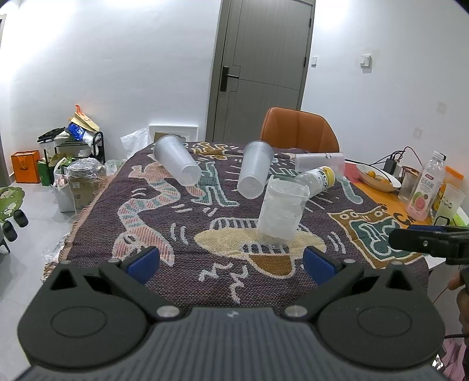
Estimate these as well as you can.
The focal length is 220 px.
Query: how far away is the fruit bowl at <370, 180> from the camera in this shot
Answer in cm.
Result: approximately 66.2 cm
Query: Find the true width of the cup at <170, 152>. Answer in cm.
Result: approximately 6.4 cm
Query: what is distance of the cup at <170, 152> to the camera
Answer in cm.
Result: approximately 48.5 cm
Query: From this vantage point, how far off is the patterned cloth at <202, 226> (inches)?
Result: approximately 14.3 in
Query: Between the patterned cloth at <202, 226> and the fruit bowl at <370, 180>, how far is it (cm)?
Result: approximately 62.7 cm
